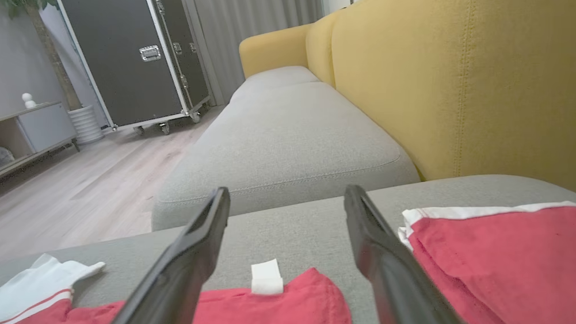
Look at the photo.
- How much distance lies between the surface at [288, 266] and the surface at [264, 144], point to point? Reply in plain English.
- The 3D distance between the surface at [288, 266] and the surface at [264, 144] comes to 0.4 m.
- Need to know the nearer one: the surface at [288, 266] or the surface at [64, 1]. Reply in plain English.
- Of the surface at [288, 266] and the surface at [64, 1], the camera is closer to the surface at [288, 266].
- the black flight case at [133, 51] vs the hem at [271, 322], which is further away
Reply in plain English.
- Seen from the camera, of the black flight case at [133, 51] and the hem at [271, 322] the further one is the black flight case.
- What's the z-distance of the surface at [101, 2] from the camera? Reply in plain English.
- The surface at [101, 2] is at a depth of 2.2 m.
- Roughly how far is the black flight case at [133, 51] from the hem at [271, 322] in the actual scene? Reply in plain English.
- The Euclidean distance from the black flight case at [133, 51] to the hem at [271, 322] measures 2.6 m.
- how far apart the surface at [101, 2] and the surface at [465, 26]
Reply in plain English.
- The distance from the surface at [101, 2] to the surface at [465, 26] is 2.6 m.
- Along the viewing direction, how far away is the surface at [264, 144]? Reply in plain English.
- The range from the camera to the surface at [264, 144] is 0.7 m.
- Tell me how far into the scene the surface at [8, 39] sits, measured from the camera. Reply in plain English.
- In this image, the depth of the surface at [8, 39] is roughly 2.5 m.
